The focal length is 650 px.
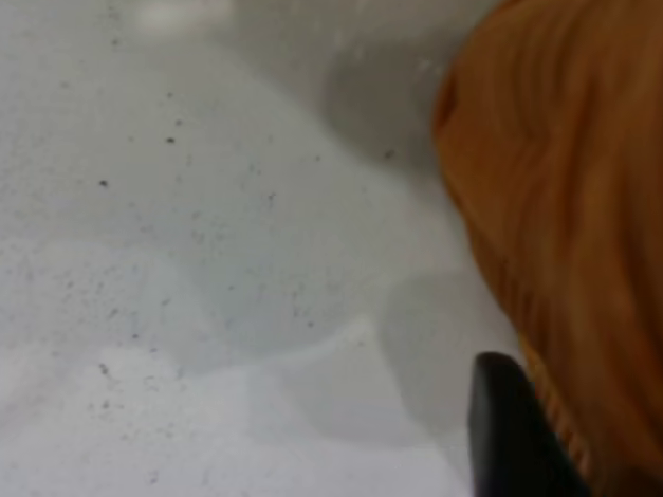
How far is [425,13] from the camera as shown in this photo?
5.84 inches

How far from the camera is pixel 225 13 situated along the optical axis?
0.133 m

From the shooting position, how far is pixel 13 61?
0.406 ft

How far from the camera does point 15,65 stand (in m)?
0.124

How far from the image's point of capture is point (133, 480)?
17.2cm

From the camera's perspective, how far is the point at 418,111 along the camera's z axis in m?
0.157
